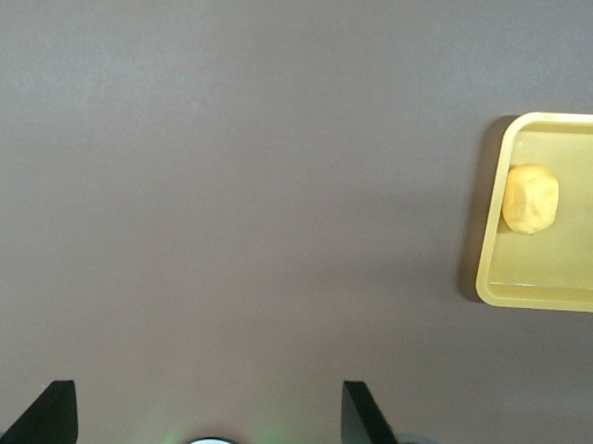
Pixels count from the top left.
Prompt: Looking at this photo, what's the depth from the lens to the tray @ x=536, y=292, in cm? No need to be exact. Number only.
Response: 63

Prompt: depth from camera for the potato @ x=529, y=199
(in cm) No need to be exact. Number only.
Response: 57

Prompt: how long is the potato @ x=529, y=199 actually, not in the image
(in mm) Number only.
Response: 89

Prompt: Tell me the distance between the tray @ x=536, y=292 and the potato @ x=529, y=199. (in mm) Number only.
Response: 152

